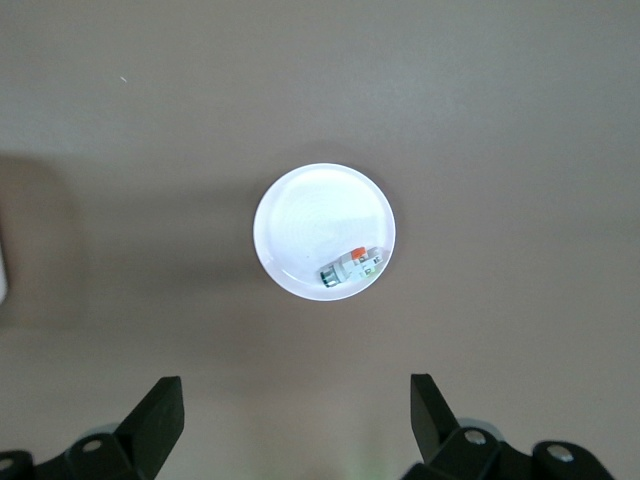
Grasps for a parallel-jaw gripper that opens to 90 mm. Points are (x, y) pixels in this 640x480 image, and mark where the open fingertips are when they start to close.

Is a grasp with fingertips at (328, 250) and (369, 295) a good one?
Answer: Yes

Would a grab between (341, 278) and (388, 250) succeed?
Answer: No

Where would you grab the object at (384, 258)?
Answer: [[336, 243], [386, 280]]

